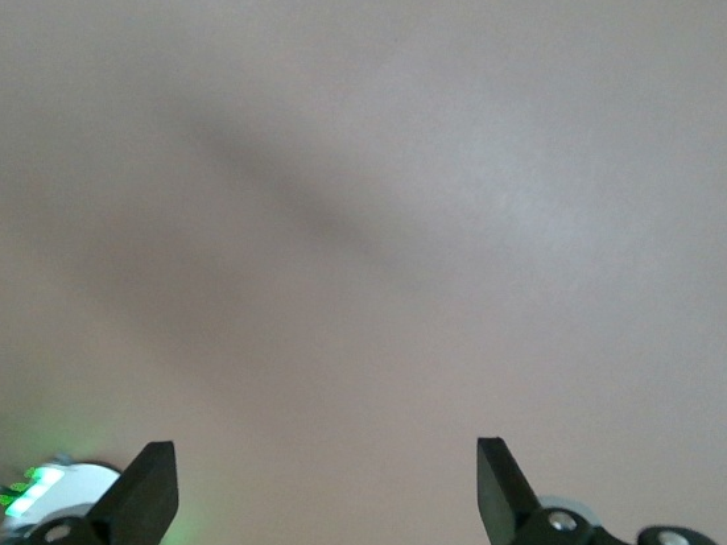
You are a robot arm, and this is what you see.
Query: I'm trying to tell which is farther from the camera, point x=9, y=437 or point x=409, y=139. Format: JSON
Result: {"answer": "point x=9, y=437"}
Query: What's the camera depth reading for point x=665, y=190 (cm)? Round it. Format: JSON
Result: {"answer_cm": 55}
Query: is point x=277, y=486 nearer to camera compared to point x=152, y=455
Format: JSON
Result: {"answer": false}
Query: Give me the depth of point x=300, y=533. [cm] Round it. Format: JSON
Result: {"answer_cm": 68}
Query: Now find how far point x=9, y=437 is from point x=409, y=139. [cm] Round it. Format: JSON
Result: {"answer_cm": 67}
